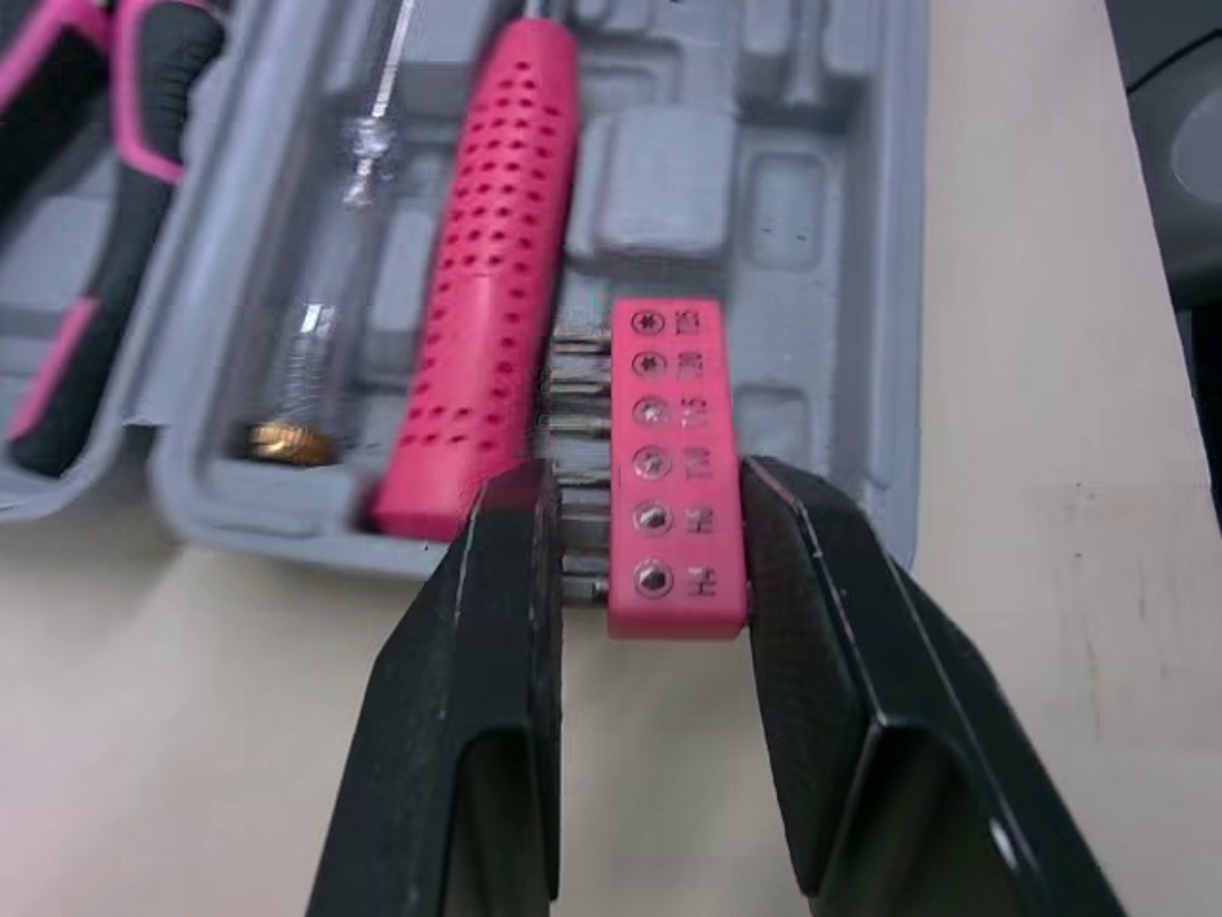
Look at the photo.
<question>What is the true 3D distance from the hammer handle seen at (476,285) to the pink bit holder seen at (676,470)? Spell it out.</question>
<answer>Five centimetres.</answer>
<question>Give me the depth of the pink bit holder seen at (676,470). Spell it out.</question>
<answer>Ten centimetres.</answer>
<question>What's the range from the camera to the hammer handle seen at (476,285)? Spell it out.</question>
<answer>Thirteen centimetres.</answer>
